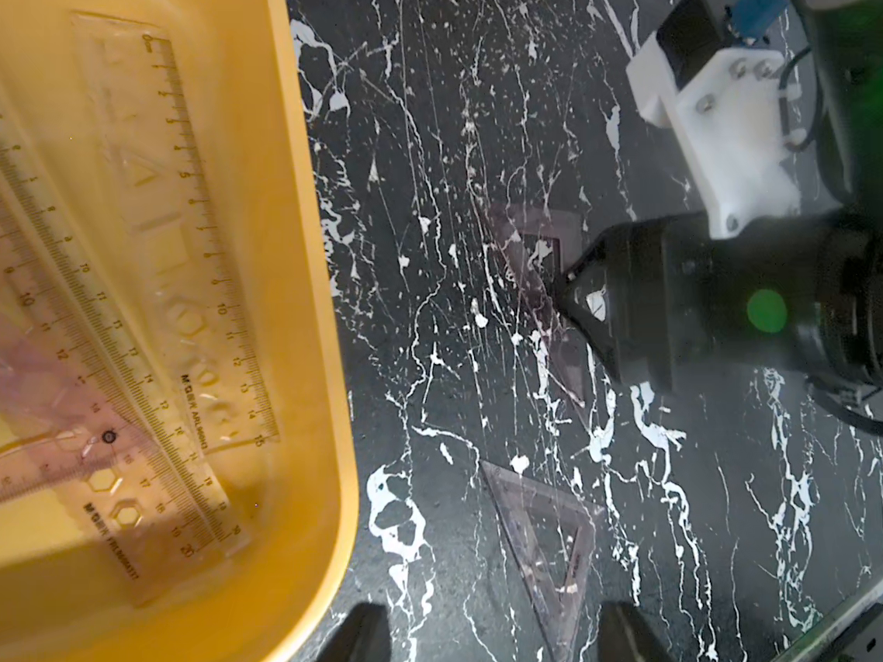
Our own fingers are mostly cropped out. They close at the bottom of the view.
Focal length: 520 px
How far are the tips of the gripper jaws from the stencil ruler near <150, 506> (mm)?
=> About 155 millimetres.
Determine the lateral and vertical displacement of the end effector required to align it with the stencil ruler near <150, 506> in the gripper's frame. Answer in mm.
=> 125 millimetres to the left, 47 millimetres down.
